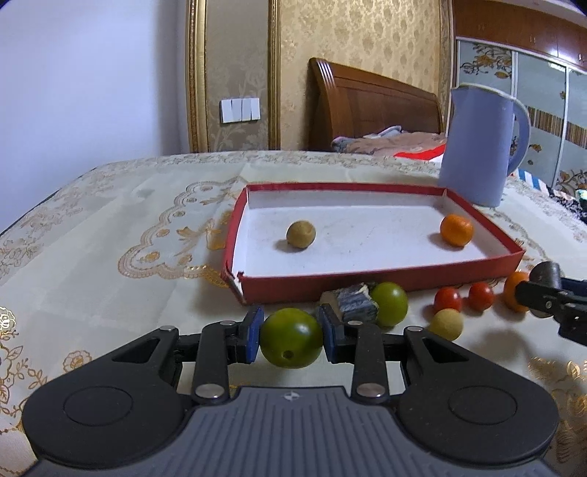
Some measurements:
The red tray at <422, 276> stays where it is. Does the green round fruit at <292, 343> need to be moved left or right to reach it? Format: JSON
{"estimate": "right"}

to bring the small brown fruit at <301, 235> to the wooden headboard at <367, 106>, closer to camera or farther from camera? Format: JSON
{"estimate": "farther"}

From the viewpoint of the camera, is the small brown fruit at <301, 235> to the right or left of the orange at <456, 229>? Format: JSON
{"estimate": "left"}

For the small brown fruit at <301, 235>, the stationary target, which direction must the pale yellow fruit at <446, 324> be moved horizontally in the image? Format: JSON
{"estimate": "left"}

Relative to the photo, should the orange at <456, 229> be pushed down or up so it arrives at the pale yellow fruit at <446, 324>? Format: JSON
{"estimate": "down"}

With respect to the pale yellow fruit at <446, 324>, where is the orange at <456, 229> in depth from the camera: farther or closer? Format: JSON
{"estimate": "farther"}

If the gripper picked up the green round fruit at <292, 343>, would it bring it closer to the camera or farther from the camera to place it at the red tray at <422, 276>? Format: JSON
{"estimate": "farther"}

